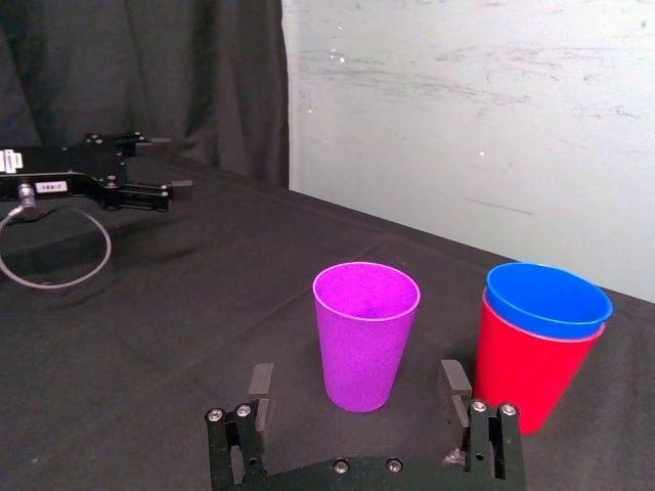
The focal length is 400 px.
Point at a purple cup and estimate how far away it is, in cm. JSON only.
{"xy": [365, 332], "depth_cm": 21.8}
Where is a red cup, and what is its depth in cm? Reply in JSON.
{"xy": [527, 367], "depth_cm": 21.7}
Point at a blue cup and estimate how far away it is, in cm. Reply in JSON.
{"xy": [548, 299], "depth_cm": 25.5}
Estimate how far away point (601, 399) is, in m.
0.28
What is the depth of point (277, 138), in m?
0.93
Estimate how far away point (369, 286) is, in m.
0.27
